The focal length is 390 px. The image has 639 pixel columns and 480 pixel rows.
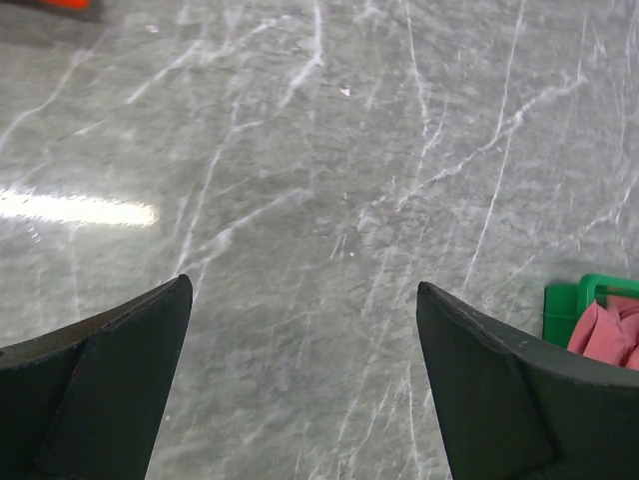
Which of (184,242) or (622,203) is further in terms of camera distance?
(622,203)

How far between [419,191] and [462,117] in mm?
107

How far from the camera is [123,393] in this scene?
0.099 metres

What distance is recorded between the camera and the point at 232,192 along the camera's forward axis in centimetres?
33.4

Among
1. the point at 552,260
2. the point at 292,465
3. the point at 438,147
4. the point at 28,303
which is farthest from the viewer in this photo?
the point at 552,260

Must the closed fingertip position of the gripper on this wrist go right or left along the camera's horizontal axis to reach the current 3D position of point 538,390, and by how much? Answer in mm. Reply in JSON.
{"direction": "right", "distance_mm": 44}

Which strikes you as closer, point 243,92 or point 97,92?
point 97,92

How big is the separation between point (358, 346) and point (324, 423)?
0.248ft

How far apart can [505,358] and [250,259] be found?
0.904 ft

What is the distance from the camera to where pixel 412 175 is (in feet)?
1.333

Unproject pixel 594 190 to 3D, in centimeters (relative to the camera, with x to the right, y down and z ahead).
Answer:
(37.1, -7.0, 51.9)

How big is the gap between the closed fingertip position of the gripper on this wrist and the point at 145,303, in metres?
0.057

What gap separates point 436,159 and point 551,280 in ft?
0.715

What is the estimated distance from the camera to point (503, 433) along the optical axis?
79 millimetres

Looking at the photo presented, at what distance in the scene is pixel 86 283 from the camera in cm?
29.0

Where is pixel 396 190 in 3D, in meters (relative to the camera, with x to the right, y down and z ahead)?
(0.080, -0.053, 0.398)

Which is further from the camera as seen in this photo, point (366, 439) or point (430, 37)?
point (430, 37)

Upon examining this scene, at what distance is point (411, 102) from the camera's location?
16.20 inches

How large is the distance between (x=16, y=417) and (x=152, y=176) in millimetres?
273

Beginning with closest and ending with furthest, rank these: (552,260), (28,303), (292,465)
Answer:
(28,303) < (292,465) < (552,260)

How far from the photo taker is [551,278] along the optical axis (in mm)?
478

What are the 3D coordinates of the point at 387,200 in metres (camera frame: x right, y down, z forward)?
(0.070, -0.042, 0.394)

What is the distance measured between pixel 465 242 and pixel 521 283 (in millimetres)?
96

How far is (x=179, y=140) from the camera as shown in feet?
1.050

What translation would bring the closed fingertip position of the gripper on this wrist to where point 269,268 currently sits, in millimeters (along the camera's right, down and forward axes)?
(-37, 5, 194)

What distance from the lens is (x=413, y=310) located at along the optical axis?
398 mm

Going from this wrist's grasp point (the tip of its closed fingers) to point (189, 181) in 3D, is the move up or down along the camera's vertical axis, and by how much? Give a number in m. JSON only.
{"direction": "up", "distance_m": 0.068}
